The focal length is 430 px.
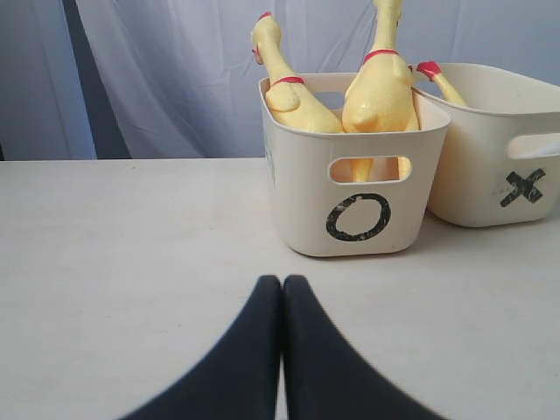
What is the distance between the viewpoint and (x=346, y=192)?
16.54 inches

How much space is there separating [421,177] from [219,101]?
516mm

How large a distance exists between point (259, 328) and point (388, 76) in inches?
17.77

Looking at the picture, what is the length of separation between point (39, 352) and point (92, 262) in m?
0.117

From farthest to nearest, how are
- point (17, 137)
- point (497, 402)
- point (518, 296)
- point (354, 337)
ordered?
1. point (17, 137)
2. point (518, 296)
3. point (354, 337)
4. point (497, 402)

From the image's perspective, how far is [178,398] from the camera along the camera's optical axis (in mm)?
63

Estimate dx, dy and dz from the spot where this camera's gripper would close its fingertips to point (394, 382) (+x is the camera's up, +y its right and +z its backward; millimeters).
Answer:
(-113, 85, -208)

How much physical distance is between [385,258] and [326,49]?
0.452 metres

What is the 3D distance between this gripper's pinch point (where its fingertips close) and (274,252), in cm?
35.4

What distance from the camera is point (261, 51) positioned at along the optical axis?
0.583 metres

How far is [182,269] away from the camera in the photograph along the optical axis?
1.464 feet

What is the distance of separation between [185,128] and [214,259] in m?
0.535

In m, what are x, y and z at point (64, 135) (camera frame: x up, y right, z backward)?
(0.135, -0.521, -1.054)

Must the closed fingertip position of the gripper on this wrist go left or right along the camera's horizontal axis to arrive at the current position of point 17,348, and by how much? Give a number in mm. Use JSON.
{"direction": "left", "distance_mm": 214}

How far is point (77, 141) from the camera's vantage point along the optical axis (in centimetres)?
105.2

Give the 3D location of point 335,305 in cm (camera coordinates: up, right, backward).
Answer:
(-10.7, 5.2, -40.0)

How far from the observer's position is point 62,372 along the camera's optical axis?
33.5cm

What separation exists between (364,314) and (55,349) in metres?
0.261

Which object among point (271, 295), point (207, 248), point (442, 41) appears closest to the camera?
point (271, 295)

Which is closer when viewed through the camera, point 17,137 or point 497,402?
point 497,402

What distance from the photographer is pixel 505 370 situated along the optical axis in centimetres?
33.7

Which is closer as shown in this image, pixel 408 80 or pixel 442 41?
pixel 408 80

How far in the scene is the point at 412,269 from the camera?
17.64 inches

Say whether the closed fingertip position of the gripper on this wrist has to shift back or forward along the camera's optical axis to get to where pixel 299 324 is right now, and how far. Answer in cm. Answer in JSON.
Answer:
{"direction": "back", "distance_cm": 3.1}

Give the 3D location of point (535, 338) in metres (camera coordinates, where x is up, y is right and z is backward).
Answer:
(-0.124, 0.216, -0.367)

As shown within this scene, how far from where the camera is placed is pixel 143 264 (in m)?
0.452
